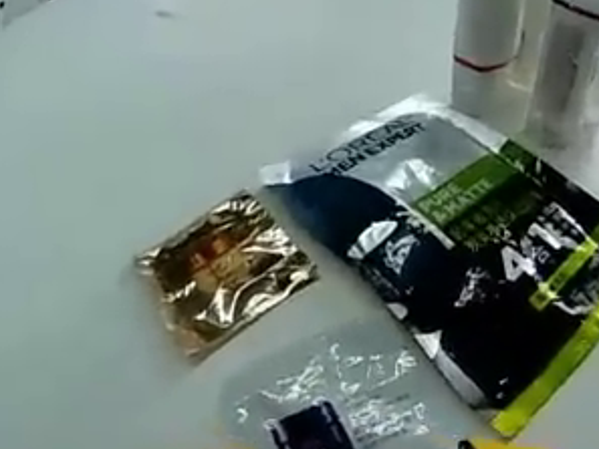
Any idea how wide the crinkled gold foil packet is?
6.1cm

